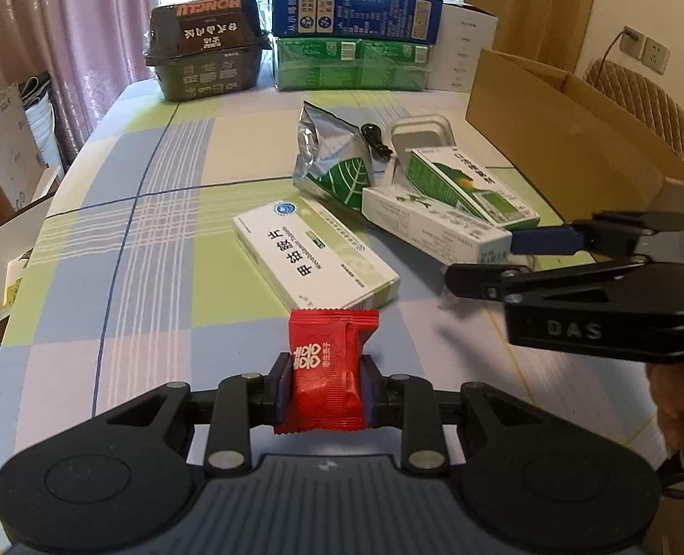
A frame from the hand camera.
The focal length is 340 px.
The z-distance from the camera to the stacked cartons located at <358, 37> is 450 millimetres.
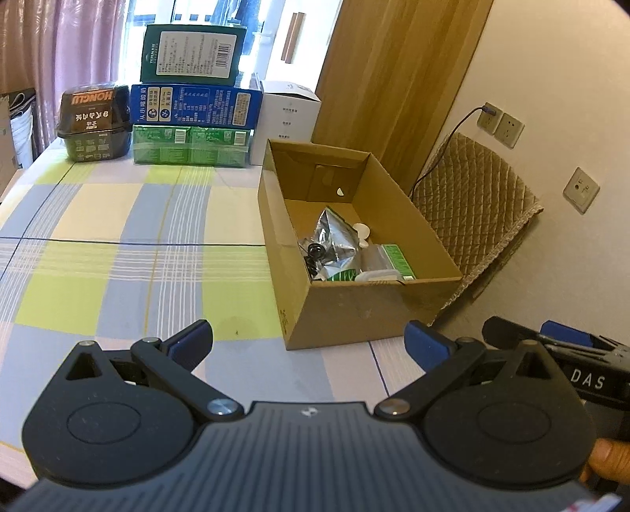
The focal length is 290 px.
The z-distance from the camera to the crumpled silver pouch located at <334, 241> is 424 millimetres.
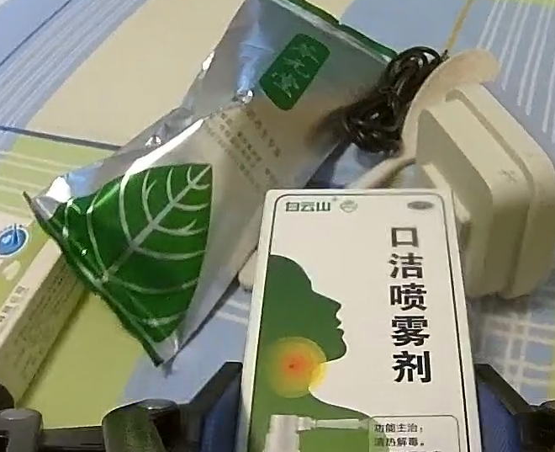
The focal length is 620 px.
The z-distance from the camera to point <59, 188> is 237 millimetres.
